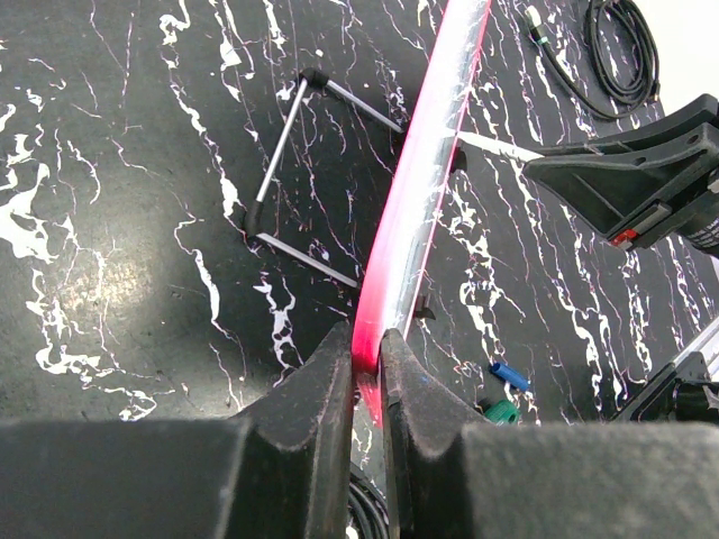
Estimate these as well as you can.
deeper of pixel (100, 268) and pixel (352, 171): pixel (352, 171)
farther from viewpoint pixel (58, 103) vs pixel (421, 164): pixel (58, 103)
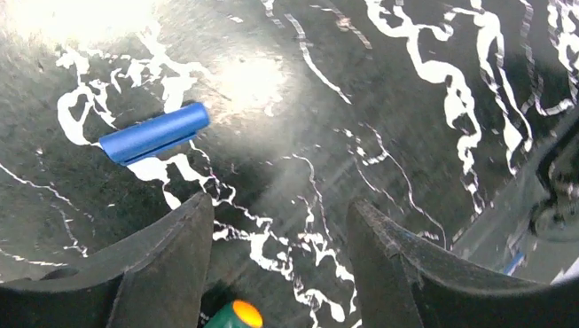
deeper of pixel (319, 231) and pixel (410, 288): pixel (319, 231)
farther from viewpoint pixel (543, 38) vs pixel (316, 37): pixel (543, 38)
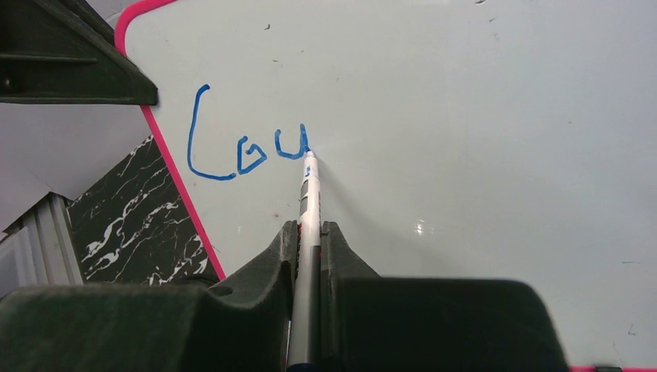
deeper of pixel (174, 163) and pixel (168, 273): pixel (168, 273)
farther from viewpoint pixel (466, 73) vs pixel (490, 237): pixel (490, 237)
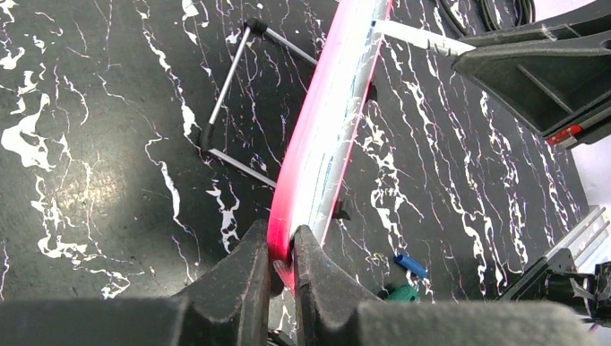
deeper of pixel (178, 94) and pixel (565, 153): pixel (565, 153)
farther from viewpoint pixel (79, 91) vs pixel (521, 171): pixel (521, 171)
